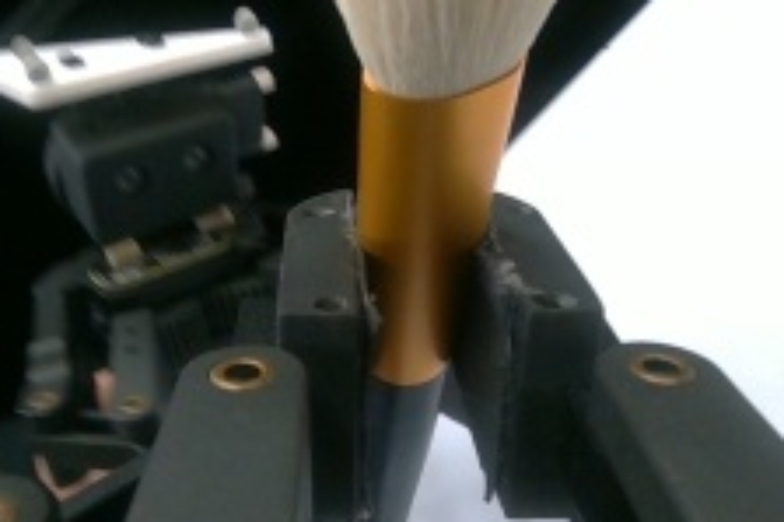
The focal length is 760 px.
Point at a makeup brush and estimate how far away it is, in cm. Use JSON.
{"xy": [460, 12], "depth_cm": 7.6}
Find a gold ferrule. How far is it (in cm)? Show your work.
Location: (432, 141)
Edge pixels: (359, 221), (485, 227)
Apparent span = sqrt((485 - 359)^2 + (227 - 221)^2) = 126 px
Actual span: about 1.6 cm
Depth = focal length * actual span / apparent span = 760 * 1.6 / 126 = 9.7 cm
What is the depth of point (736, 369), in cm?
25.2
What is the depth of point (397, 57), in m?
0.081
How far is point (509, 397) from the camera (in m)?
0.084
